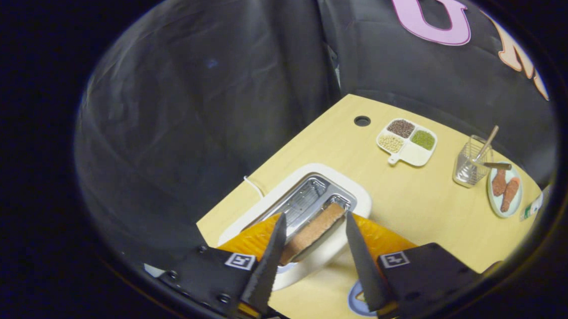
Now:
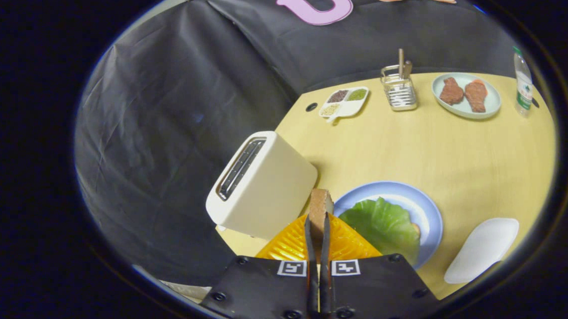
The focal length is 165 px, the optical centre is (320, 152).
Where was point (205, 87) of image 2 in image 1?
[244, 40]
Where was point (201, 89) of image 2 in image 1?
[238, 41]
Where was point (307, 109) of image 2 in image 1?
[356, 121]
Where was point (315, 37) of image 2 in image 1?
[402, 44]
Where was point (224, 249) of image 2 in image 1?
[192, 231]
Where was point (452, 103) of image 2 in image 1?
[494, 195]
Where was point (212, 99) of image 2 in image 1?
[245, 59]
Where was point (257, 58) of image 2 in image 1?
[320, 32]
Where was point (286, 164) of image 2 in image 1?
hidden
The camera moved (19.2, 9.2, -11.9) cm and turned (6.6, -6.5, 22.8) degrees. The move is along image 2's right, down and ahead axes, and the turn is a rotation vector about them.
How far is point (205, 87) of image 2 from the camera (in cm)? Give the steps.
In image 1: (244, 40)
Lens distortion: too large to triangulate
Estimated depth ≈ 59.3 cm
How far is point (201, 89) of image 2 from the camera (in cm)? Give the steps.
In image 1: (238, 41)
Lens distortion: too large to triangulate
Estimated depth ≈ 58.0 cm
